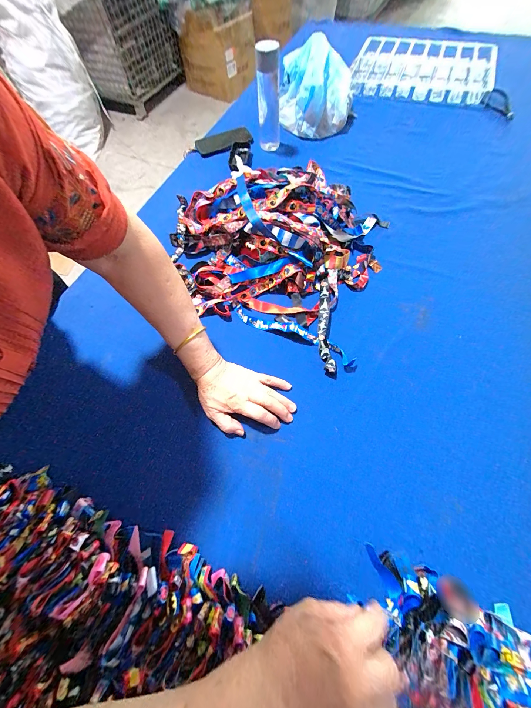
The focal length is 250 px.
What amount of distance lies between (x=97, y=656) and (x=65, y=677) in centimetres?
3.3

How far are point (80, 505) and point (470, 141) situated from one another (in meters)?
1.250

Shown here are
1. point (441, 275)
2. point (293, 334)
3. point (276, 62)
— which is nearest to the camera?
point (293, 334)

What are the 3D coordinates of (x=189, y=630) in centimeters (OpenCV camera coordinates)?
(-9.4, 34.1, 31.2)

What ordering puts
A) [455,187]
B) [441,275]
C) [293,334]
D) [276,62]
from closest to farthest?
[293,334], [441,275], [276,62], [455,187]

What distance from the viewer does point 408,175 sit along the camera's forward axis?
0.673 metres

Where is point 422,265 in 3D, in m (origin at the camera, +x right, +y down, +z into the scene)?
(0.345, -0.195, 0.559)

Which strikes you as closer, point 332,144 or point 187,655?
point 187,655

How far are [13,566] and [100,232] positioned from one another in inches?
17.23

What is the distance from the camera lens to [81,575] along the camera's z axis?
333 millimetres

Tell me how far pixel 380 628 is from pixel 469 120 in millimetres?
1225

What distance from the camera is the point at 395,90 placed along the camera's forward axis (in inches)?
33.28

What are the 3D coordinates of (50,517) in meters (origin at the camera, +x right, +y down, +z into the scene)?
(-0.296, 0.226, 0.347)

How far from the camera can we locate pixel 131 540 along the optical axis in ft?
1.195

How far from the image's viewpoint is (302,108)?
29.06 inches

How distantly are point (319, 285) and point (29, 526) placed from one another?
62.7 cm

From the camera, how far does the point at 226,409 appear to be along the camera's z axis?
409 millimetres

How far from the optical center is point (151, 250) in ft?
1.080

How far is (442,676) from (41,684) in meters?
0.438

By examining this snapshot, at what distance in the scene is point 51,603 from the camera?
0.318 meters

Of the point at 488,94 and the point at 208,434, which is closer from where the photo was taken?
the point at 208,434

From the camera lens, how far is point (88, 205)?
0.253m

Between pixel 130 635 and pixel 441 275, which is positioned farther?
pixel 441 275
